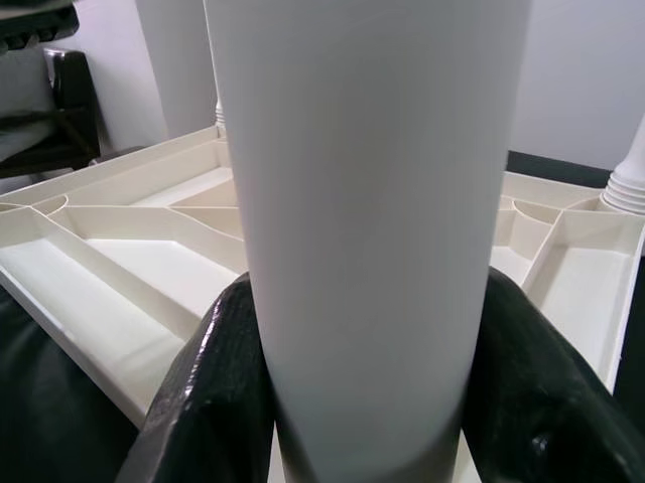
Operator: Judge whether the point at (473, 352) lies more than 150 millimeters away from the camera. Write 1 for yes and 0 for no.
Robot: 0
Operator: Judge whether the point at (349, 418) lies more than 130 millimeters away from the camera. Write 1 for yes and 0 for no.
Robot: 0
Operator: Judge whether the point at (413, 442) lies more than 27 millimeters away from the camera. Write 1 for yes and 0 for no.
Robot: 1
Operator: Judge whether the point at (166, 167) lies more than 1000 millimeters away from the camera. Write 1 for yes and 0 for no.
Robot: 0
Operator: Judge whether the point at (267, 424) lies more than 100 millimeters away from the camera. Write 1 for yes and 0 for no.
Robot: 0
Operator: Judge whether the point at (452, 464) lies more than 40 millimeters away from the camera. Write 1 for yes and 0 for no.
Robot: 1
